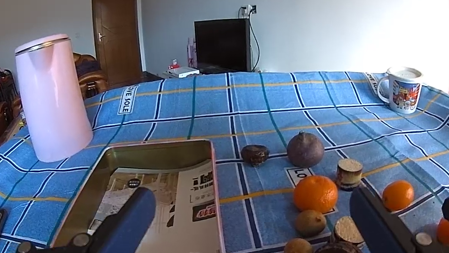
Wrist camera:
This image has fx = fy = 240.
Operator: If arms enter from the left and right edges of the photo and the nearer arm always does the grasp, should the left arm take the printed mug?
Robot: No.
Operator: To crop this photo so the printed mug is cut out but the purple round fruit near (305, 149) stays in, which side should be trimmed: left or right?
Robot: Right.
Operator: In a left-right flipped copy of this picture, which side would the pink kettle be on relative to the purple round fruit near (305, 149), left or right?
Robot: Right.
Operator: If this photo were converted to a disparity image with closer points shown lighter, which would be lighter, the printed mug or the pink kettle?
Robot: The pink kettle.
Operator: If you read the image row by row starting at the bottom edge, which of the pink kettle or the purple round fruit near (305, 149) comes up first?
Robot: The purple round fruit.
Operator: If depth keying removed only the more distant of the printed mug and the purple round fruit near (305, 149), would the purple round fruit near (305, 149) disappear from the picture?
Robot: No.
